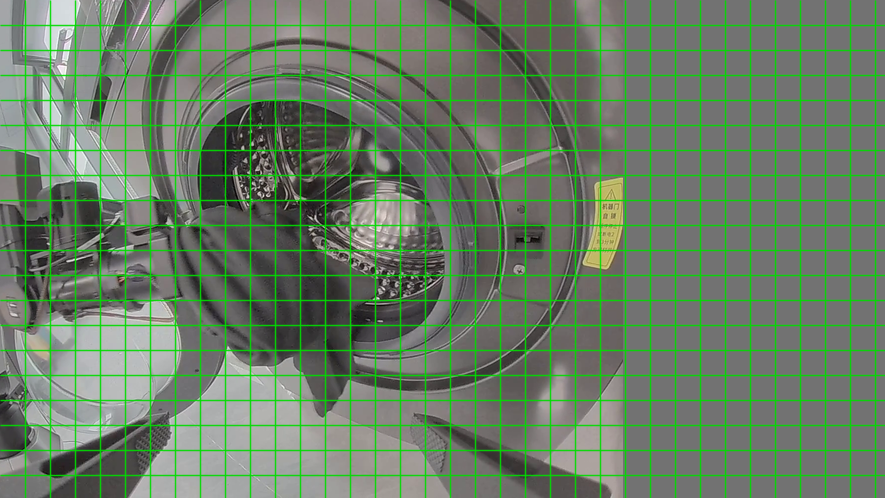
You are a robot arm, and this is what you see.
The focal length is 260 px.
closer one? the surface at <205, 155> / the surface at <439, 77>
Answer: the surface at <439, 77>
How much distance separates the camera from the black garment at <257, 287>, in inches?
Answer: roughly 6.0 inches
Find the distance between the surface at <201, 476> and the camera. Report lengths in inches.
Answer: roughly 18.6 inches
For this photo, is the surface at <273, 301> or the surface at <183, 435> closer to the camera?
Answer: the surface at <273, 301>
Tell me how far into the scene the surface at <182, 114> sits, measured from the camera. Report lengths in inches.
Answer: roughly 9.0 inches
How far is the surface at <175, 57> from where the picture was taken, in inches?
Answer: roughly 7.3 inches
